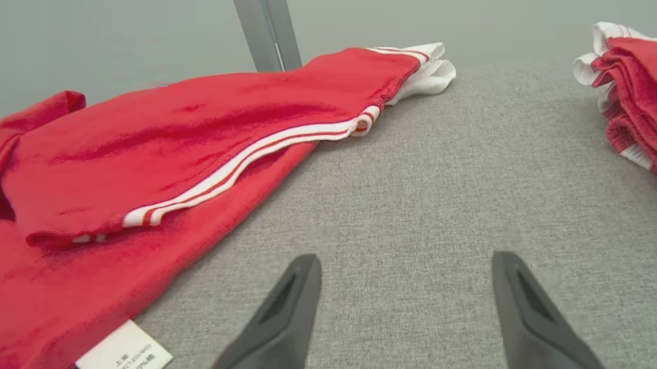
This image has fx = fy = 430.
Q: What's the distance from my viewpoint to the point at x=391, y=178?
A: It's about 24.8 centimetres away.
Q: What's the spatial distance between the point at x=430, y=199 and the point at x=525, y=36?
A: Close to 54.7 centimetres.
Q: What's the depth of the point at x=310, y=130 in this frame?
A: Looks like 28.0 centimetres.
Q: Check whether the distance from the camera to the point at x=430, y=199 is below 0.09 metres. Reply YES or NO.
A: NO
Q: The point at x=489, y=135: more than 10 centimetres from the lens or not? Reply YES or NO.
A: YES
